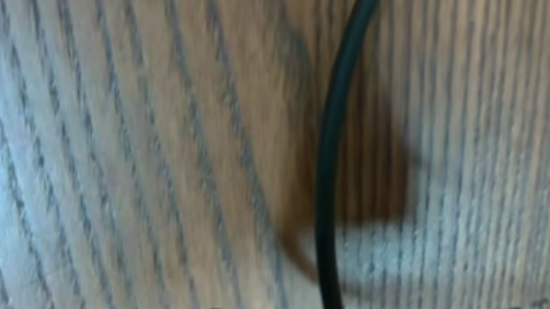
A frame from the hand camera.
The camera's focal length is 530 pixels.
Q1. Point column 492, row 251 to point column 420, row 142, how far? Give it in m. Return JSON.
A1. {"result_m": 0.035}

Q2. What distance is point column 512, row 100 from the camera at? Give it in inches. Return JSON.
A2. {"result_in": 4.3}

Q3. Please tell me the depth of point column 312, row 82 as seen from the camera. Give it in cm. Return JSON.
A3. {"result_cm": 10.6}

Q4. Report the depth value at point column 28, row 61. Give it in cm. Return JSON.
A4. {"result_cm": 10.3}

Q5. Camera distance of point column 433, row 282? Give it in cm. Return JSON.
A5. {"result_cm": 12.3}

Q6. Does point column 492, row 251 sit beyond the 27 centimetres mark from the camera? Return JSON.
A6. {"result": false}

